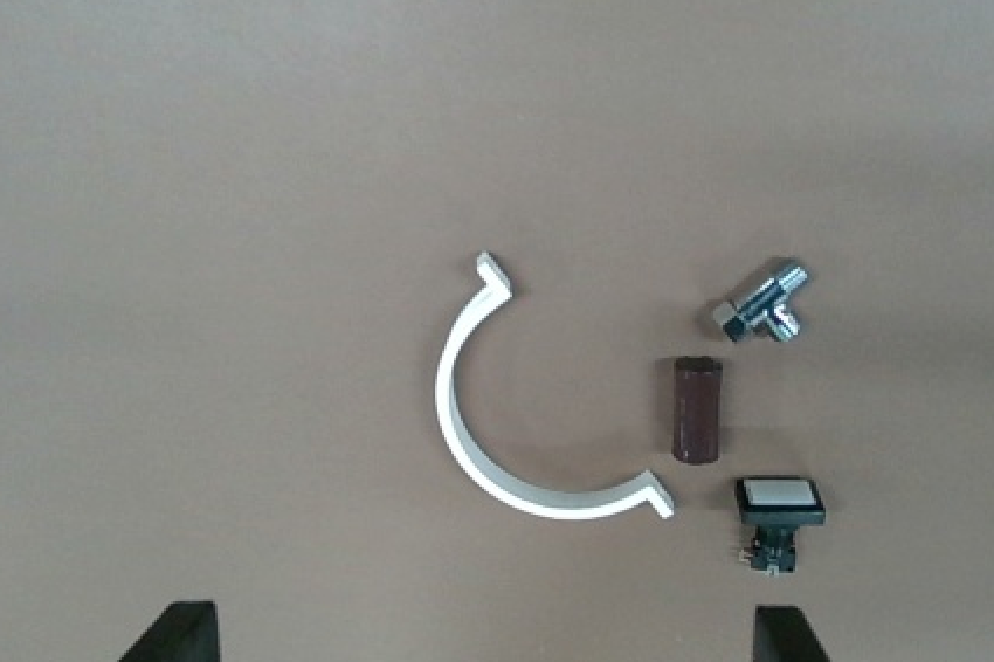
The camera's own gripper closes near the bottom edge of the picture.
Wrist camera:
teleop check: sideways distance from claw to the curved white plastic clip, in mm? Reply in plain English. Answer: Probably 7 millimeters to the right.
left or right for the dark brown cylinder
Reply in plain English. Answer: Hmm, right.
What's the range from the camera to the curved white plastic clip, in mm? Reply in plain English. Answer: I'd estimate 574 millimeters.
Ignoring left-right and up-down, how far ahead of the fingers along the gripper's axis is the dark brown cylinder, in mm? Reply in plain English. Answer: About 375 millimeters.
